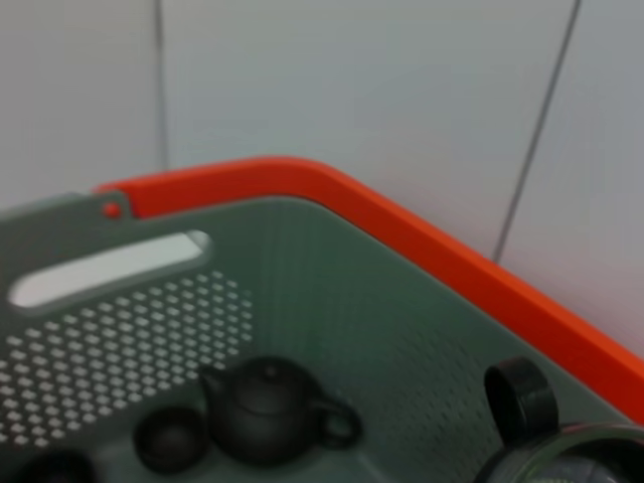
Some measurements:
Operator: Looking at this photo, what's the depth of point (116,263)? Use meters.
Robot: 0.594 meters.
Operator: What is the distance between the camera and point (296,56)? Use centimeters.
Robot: 48.4 centimeters.
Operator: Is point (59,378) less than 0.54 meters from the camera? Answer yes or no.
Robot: Yes.
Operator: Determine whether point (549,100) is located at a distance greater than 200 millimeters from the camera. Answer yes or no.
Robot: Yes.
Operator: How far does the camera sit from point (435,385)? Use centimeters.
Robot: 36.0 centimeters.
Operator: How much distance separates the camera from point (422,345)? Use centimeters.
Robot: 35.7 centimeters.
